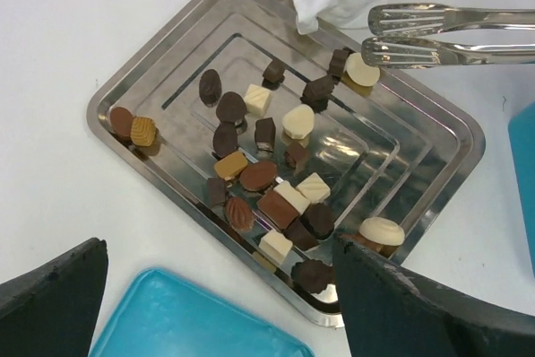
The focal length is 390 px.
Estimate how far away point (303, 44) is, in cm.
43.0
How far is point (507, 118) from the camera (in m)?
0.389
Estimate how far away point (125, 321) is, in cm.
36.2
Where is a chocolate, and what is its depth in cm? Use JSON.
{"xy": [211, 89], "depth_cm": 40.9}
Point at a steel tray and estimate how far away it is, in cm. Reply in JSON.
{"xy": [395, 147], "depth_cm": 38.9}
